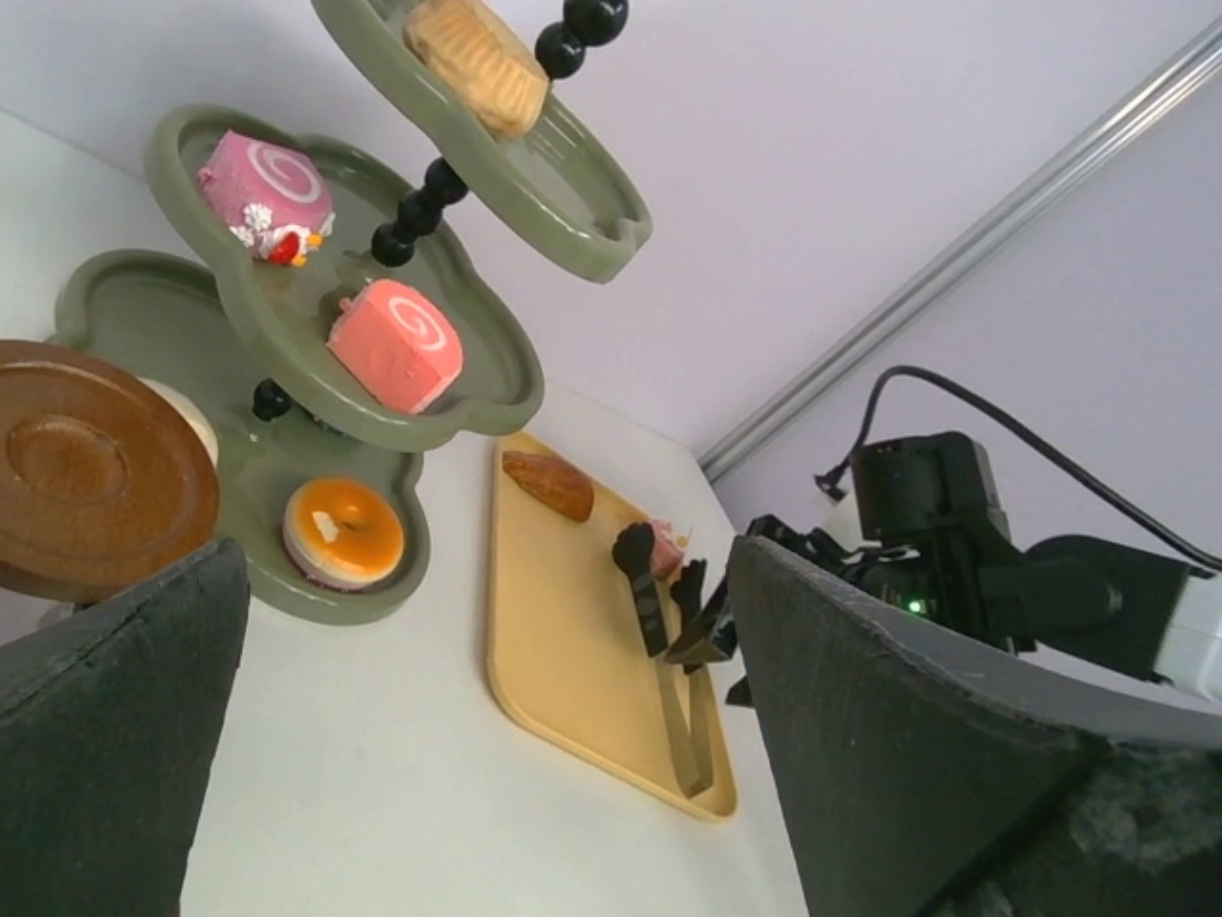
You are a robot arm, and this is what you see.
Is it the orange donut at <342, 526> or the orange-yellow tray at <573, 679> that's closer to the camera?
Pretty sure it's the orange donut.
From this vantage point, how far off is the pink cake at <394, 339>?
It's about 37.4 centimeters away.
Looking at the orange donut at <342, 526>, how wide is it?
It measures about 6.8 centimeters.
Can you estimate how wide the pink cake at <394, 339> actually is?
I'd estimate 5.7 centimeters.
